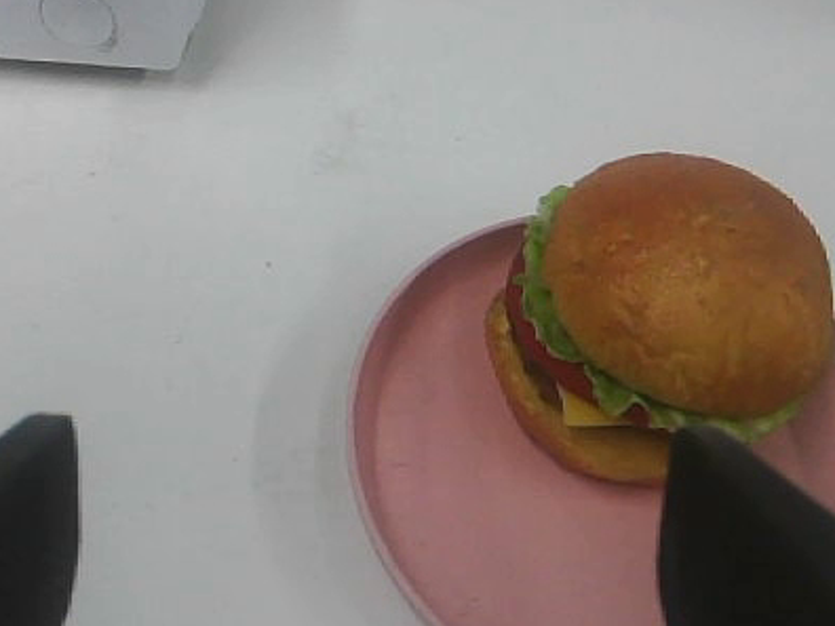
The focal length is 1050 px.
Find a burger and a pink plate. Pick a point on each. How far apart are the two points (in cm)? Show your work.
Burger: pixel (667, 319), depth: about 33.6 cm
Pink plate: pixel (445, 536), depth: about 36.8 cm
Gap in the image plane: about 10.4 cm
Depth gap = 36.8 - 33.6 = 3.2 cm
Total distance = sqrt(gap in the image plane^2 + depth gap^2) = sqrt(10.4^2 + 3.2^2) = 10.9 cm
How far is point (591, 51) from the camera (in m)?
0.562
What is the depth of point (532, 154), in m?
0.507
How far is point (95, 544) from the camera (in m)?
0.369
